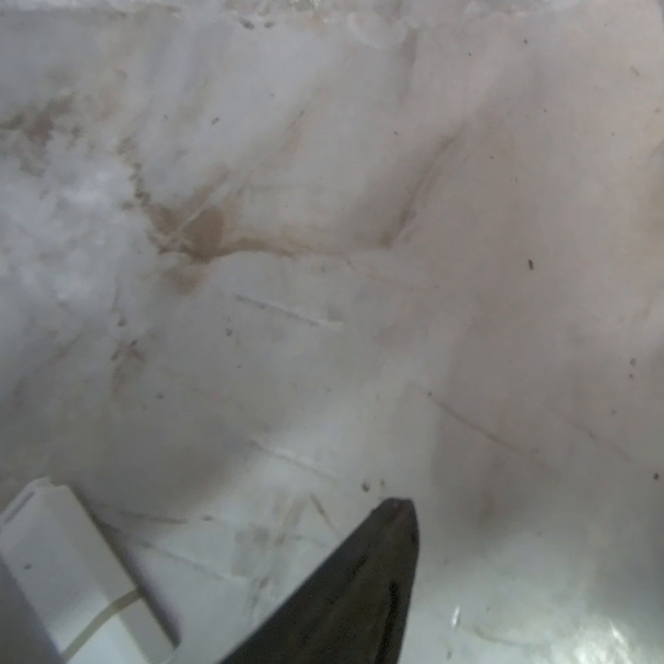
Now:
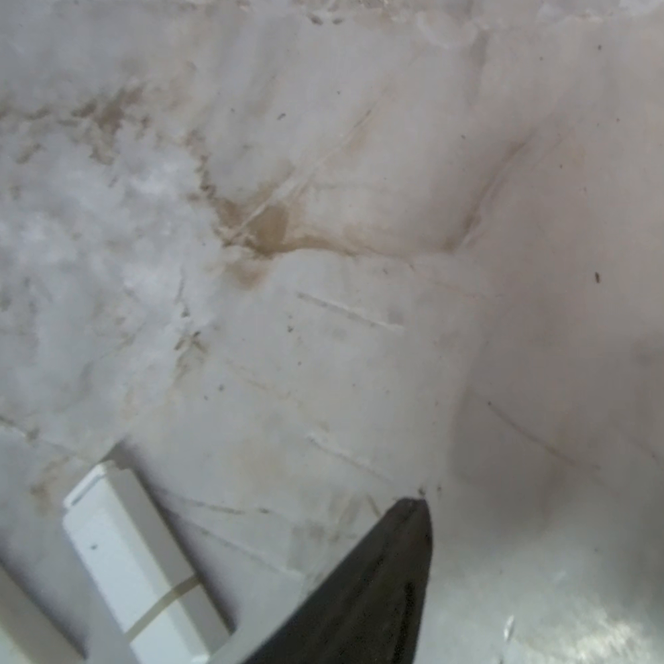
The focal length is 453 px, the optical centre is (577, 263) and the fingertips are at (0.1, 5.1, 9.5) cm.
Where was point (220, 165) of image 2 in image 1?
[155, 172]
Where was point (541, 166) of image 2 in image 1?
[473, 158]
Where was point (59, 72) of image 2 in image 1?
out of view
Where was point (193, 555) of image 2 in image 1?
[134, 569]
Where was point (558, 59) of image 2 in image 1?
[485, 54]
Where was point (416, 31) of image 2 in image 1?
[347, 32]
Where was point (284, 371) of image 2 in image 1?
[223, 375]
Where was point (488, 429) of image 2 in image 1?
[430, 420]
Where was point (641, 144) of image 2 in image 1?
[568, 133]
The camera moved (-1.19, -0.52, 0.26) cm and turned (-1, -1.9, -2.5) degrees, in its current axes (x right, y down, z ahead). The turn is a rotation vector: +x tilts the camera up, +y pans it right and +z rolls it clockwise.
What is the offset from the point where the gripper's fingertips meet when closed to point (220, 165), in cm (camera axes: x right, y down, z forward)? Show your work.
Same point in image 1: (155, 172)
Lens distortion: small
Without the rotation = (155, 172) rotated by (1, 1.9, 2.5) degrees = (185, 149)
Disparity in x = 185 - 220 = -35 px
Pixels from centre = 185 - 577 = -392 px
Depth = (focal length * move right - pixels from centre * move ahead) / disparity = (453 * (-1.19) - (-392) * 0.26) / (-35) = (-539.07 - (-101.92)) / (-35) = -437.15 / (-35) = 12.5 cm
Right of the camera ~ -9.9 cm
Down from the camera ~ -2.5 cm
From the fingertips = (right, down, depth) - fingertips = (-9.9, -2.5, 12.5) - (0.1, 5.1, 9.5) = (-10.0, -7.6, 3.0) cm
Between the fingers? no
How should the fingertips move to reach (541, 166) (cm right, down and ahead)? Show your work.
Same point in image 1: (473, 158)
Lens distortion: small
Without the rotation = (473, 158) rotated by (1, 1.9, 2.5) degrees = (493, 146)
Disparity in x = 493 - 541 = -48 px
Pixels from centre = 493 - 577 = -84 px
Depth = (focal length * move right - pixels from centre * move ahead) / disparity = (453 * (-1.19) - (-84) * 0.26) / (-48) = (-539.07 - (-21.84)) / (-48) = -517.23 / (-48) = 10.8 cm
Right of the camera = (x - centre x) * depth / focal length = (541 - 577) * 10.8 / 453 = -0.9 cm
Down from the camera = (y - centre y) * depth / focal length = (166 - 263) * 10.8 / 453 = -2.3 cm
From the fingertips = (right, down, depth) - fingertips = (-0.9, -2.3, 10.8) - (0.1, 5.1, 9.5) = (-1.0, -7.4, 1.3) cm
Between the fingers? no
